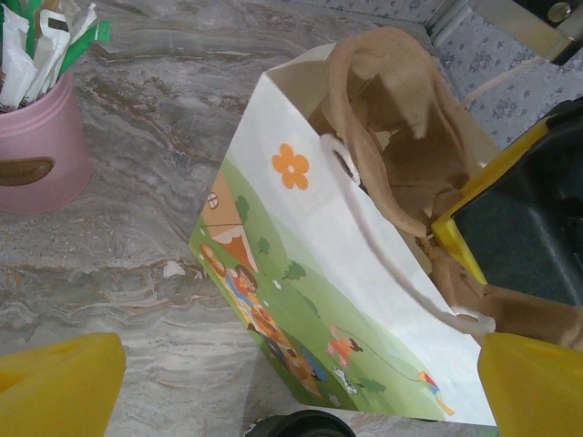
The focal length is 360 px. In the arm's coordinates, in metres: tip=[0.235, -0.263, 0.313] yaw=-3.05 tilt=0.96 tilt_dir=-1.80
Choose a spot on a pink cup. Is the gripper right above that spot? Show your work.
Pink cup: pixel (46, 166)
Spot straight below the gripper: (174, 378)
Offset right in the image ≈ -0.130 m
Offset up in the image ≈ 0.153 m
Image right, in the arm's axes = (cos(yaw), sin(yaw)) = (cos(-3.05), sin(-3.05)) = (-0.996, -0.091)
Image up, in the arm's axes = (-sin(yaw), cos(yaw)) = (0.091, -0.996)
Move = offset right · image right + offset up · image up = -0.130 · (-0.996, -0.091) + 0.153 · (0.091, -0.996) = (0.143, -0.141) m
New position = tip + move = (0.235, -0.263) + (0.143, -0.141) = (0.378, -0.404) m
Distance to move = √(0.143² + (-0.141)²) = 0.201 m
Lined up (within 0.02 m)? 0.201 ≥ 0.02, so no
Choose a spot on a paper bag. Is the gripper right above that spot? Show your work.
Paper bag: pixel (351, 343)
Spot straight below the gripper: (174, 378)
Offset right in the image ≈ 0.090 m
Offset up in the image ≈ 0.019 m
Image right, in the arm's axes = (cos(yaw), sin(yaw)) = (cos(-3.05), sin(-3.05)) = (-0.996, -0.091)
Image up, in the arm's axes = (-sin(yaw), cos(yaw)) = (0.091, -0.996)
Move = offset right · image right + offset up · image up = 0.090 · (-0.996, -0.091) + 0.019 · (0.091, -0.996) = (-0.088, -0.027) m
New position = tip + move = (0.235, -0.263) + (-0.088, -0.027) = (0.147, -0.290) m
Distance to move = √((-0.088)² + (-0.027)²) = 0.092 m
Lined up (within 0.02 m)? 0.092 ≥ 0.02, so no
